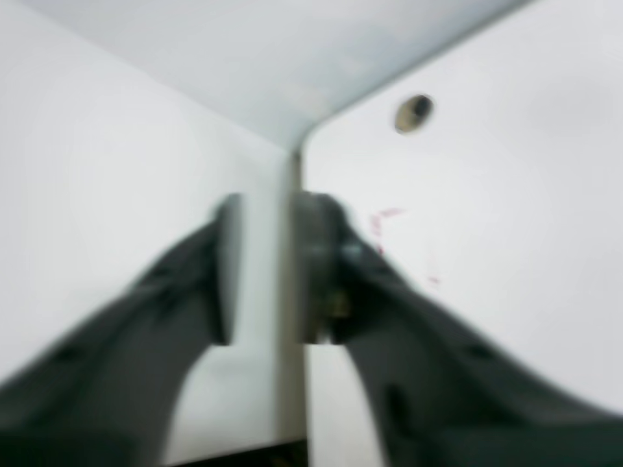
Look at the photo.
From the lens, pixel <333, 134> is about 68.5 cm away.
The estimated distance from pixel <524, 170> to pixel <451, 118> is 13.1 cm.
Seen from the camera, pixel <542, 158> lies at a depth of 41.6 cm.
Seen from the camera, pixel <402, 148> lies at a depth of 55.6 cm.
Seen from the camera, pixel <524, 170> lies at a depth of 42.6 cm.
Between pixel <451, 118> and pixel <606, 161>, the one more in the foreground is pixel <606, 161>.
